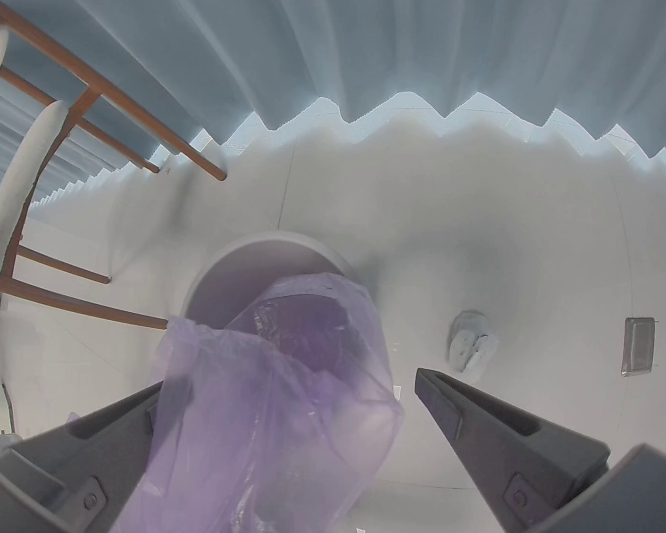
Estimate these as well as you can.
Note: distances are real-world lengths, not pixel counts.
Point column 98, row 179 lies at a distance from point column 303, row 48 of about 119.6 cm.
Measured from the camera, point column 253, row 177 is 58.6 cm away.
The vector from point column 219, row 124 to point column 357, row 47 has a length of 40.7 cm.
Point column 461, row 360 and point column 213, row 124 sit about 75.1 cm from each other.
